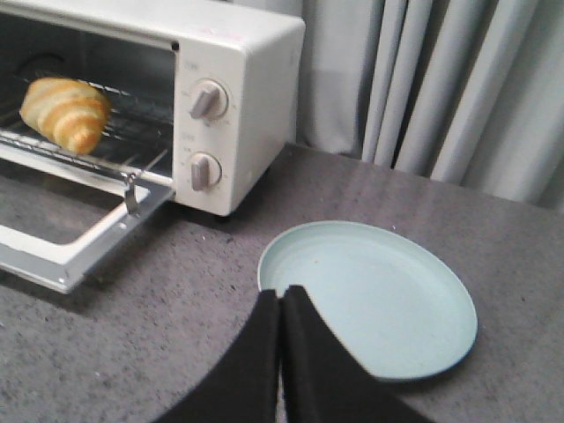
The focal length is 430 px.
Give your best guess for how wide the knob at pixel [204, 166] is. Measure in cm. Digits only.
2.9
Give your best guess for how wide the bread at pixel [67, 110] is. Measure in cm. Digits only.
8.9
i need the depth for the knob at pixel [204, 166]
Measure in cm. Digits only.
43.3
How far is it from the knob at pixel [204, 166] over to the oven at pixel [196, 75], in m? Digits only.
0.088
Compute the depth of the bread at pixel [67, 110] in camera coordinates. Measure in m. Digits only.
0.434
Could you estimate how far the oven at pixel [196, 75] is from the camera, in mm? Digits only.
398
